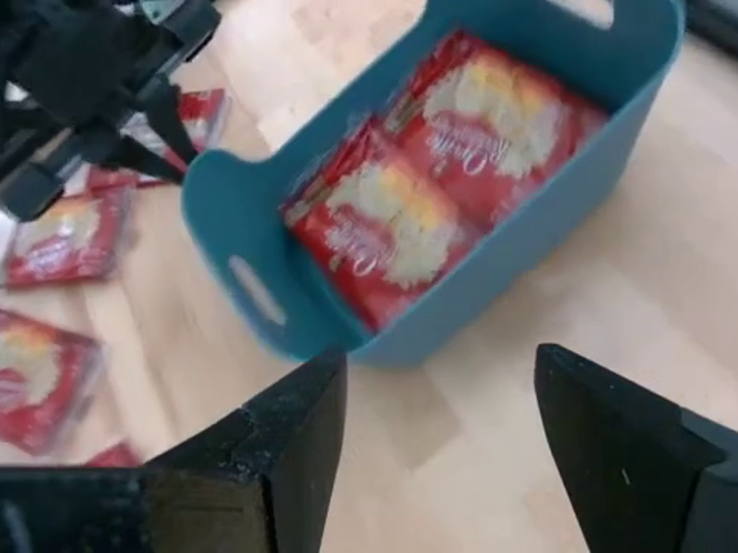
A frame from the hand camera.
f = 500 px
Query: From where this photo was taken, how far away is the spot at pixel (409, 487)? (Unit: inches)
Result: I'd estimate 12.5 in.
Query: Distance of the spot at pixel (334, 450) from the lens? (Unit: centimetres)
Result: Roughly 9.2 cm.
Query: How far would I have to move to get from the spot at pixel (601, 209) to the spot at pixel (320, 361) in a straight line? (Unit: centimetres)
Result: I get 29.5 cm.
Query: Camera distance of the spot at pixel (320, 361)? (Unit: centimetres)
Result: I'd say 9.5 cm.
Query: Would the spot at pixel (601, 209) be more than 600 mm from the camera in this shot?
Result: no
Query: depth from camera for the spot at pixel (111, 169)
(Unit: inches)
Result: It's 12.8 in away.
